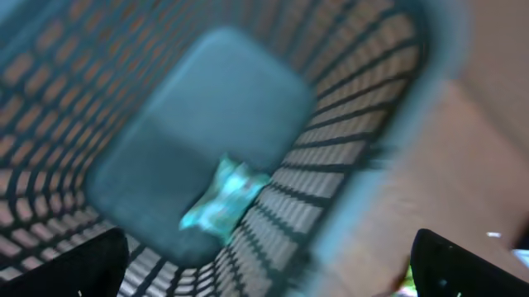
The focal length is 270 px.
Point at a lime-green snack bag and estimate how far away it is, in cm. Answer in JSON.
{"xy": [216, 214], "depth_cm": 39.3}
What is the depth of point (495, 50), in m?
0.47
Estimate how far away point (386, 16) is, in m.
0.25
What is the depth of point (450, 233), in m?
0.51
